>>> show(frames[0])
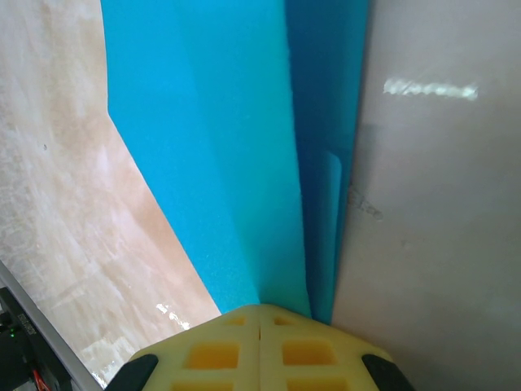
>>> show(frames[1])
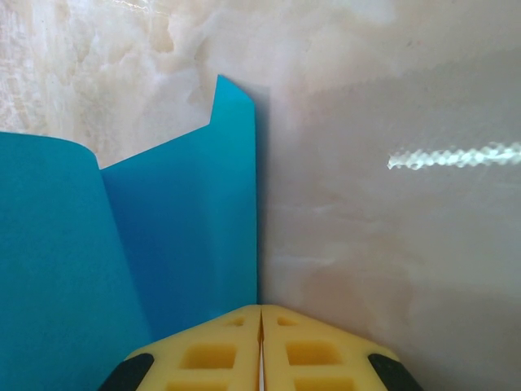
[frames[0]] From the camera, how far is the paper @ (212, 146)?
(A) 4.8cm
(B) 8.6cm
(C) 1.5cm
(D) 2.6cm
B
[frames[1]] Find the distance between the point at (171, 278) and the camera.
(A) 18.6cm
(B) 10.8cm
B
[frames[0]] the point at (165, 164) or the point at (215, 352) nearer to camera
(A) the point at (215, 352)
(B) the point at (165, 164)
A
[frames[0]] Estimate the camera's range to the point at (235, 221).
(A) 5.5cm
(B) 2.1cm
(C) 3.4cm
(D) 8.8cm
D
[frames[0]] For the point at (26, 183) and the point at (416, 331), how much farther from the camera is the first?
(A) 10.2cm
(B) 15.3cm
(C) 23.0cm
B
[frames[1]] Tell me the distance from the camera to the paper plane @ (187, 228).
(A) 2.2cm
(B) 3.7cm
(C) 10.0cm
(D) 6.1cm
C
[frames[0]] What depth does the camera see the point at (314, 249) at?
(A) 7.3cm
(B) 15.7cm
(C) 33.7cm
A
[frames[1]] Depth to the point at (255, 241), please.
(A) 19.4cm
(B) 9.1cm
B
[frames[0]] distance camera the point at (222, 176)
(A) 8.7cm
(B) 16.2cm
A
